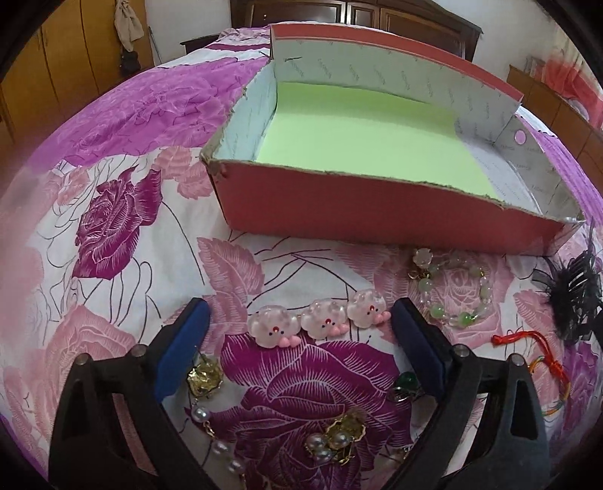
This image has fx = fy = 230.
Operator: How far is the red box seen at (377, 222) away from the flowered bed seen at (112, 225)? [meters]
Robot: They're about 0.131 meters apart.
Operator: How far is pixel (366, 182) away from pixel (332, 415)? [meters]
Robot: They're about 0.075 meters apart.
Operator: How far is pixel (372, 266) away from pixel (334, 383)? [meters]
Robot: They're about 0.048 meters apart.
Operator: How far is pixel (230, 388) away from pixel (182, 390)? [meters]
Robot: They're about 0.019 meters apart.
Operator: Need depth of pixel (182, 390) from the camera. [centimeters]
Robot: 6.1 centimeters or so.
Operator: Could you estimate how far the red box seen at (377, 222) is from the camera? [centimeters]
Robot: Around 8.4 centimeters.
